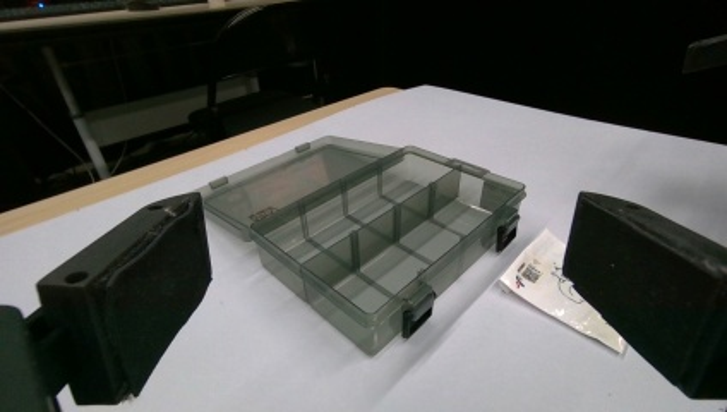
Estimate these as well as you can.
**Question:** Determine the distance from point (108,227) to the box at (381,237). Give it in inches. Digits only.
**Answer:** 10.3

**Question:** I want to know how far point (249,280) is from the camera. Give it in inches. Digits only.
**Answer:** 11.5

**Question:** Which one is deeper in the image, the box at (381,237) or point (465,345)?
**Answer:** box at (381,237)

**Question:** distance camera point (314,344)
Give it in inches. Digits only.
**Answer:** 9.5

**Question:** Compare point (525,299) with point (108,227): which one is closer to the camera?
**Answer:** point (525,299)

